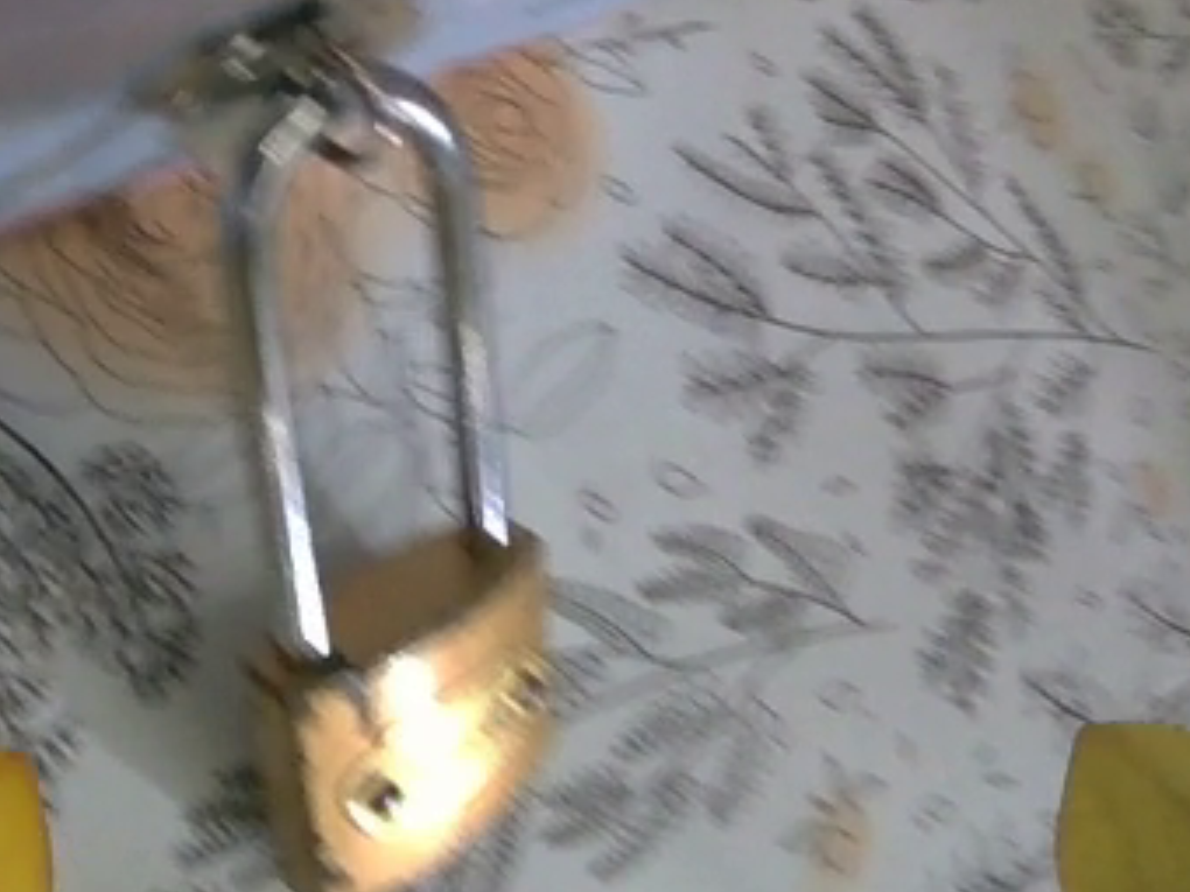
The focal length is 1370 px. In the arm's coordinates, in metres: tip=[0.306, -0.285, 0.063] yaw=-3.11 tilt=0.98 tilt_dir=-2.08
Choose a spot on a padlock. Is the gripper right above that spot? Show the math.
Padlock: at (400, 680)
Going straight down, the gripper lands at: (351, 804)
Gap right in the picture ≈ 0.001 m
Gap up in the picture ≈ 0.010 m
Picture right, in the arm's axes = (cos(yaw), sin(yaw)) = (cos(-3.11), sin(-3.11)) = (-1.000, -0.032)
Picture up, in the arm's axes = (-sin(yaw), cos(yaw)) = (0.032, -1.000)
Move = gap right * picture right + gap up * picture up = 0.001 * (-1.000, -0.032) + 0.010 * (0.032, -1.000) = (-0.001, -0.010) m
Goal = tip + move = (0.306, -0.285) + (-0.001, -0.010) = (0.305, -0.295) m
Distance to move = sqrt((-0.001)^2 + (-0.010)^2) = 0.010 m
Lined up (within 0.02 m)? 0.010 < 0.02, so yes
